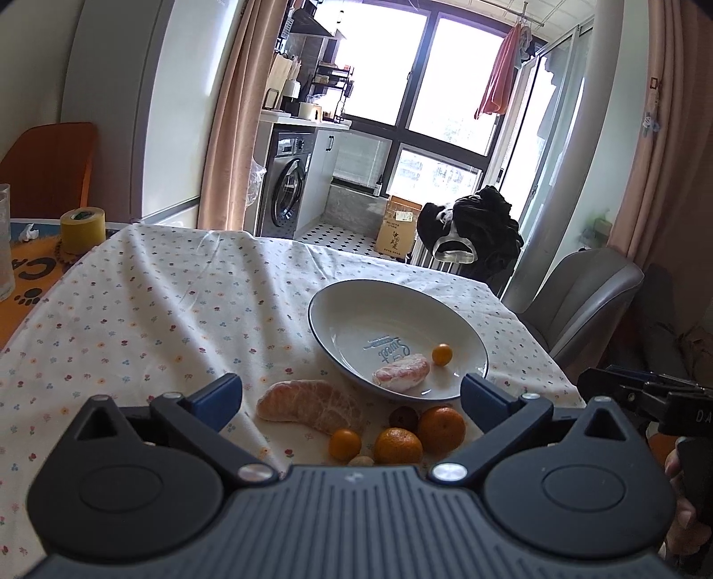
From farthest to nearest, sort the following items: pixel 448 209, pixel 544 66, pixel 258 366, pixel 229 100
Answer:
pixel 544 66 → pixel 448 209 → pixel 229 100 → pixel 258 366

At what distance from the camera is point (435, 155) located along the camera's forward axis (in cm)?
260.9

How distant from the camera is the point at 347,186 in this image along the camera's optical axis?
9.445ft

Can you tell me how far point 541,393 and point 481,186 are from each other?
2653 millimetres

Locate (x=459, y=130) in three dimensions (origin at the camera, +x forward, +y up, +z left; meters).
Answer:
(2.448, 1.406, -0.897)

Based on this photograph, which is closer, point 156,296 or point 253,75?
point 156,296

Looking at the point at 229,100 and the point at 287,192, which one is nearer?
the point at 229,100

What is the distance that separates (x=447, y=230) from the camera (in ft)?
4.200

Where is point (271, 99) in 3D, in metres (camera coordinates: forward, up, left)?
(1.512, 1.058, 0.435)

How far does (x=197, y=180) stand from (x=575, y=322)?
1.403m

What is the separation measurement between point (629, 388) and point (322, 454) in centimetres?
22.6

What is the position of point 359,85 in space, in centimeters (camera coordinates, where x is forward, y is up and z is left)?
(250.4, 187.3, -5.8)

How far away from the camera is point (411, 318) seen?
42.6 cm

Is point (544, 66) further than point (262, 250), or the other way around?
point (544, 66)

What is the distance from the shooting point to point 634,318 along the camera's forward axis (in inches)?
42.24

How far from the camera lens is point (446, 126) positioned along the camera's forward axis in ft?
8.079

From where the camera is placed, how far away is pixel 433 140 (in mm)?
2545

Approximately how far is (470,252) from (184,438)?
1311mm

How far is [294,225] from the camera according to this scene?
7.256 feet

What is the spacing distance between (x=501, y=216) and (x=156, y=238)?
48.19 inches

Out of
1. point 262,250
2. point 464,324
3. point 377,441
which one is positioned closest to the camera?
point 377,441

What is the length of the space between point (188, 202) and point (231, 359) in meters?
0.997

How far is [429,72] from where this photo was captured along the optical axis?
2268 millimetres
